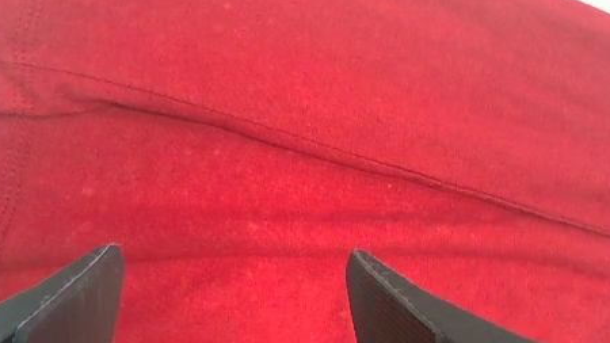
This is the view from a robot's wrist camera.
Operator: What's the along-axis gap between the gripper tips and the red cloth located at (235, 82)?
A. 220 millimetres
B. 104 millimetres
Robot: B. 104 millimetres
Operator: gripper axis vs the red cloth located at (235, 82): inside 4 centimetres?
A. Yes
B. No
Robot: A. Yes
